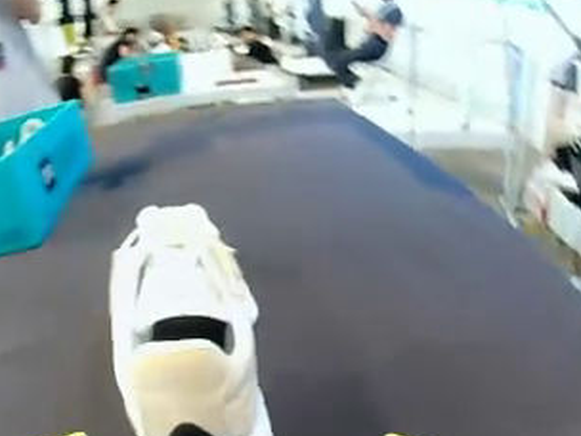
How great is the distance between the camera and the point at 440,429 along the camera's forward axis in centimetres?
25.1

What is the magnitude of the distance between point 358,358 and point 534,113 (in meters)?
3.427

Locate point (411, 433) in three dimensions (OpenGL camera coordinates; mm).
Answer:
(91, -148, -250)

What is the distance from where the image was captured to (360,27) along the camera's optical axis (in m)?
3.916

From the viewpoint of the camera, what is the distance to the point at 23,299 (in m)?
0.385

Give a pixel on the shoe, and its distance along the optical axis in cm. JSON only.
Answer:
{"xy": [182, 347], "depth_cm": 17.2}

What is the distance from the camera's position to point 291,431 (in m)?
0.254

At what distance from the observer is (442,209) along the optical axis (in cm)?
54.7

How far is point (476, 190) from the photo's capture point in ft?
8.052

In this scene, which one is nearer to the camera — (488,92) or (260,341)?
(260,341)

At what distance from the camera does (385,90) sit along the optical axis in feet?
13.562

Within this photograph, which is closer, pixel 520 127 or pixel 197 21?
pixel 520 127

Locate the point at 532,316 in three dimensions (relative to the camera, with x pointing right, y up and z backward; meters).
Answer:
(0.251, -0.087, -0.353)

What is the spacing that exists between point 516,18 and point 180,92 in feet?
9.136

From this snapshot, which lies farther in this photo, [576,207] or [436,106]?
[436,106]

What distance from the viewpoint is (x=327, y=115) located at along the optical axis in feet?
3.223

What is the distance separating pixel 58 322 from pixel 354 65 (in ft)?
11.991

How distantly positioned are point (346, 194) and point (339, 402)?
35.4 centimetres
